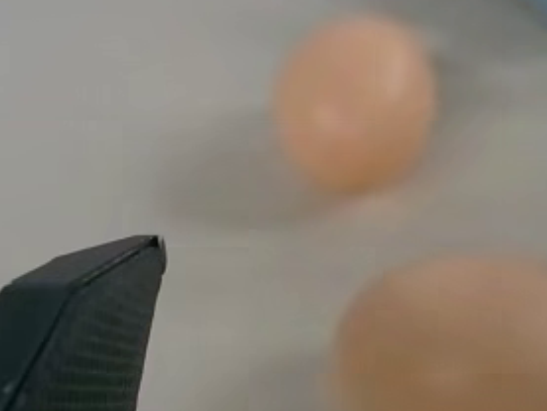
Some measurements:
what depth is the point at (28,346) at
3 inches

please estimate depth for the point at (482,66)
9 inches

Please compute the straight-line distance between the point at (28,346) and the point at (109,251).
1 inch

Give me the range from the camera to the point at (478,83).
9 inches

Report the depth value at the point at (109,251).
4 inches

Need the farther of the point at (368,0) and the point at (366,332) from the camera.
the point at (368,0)

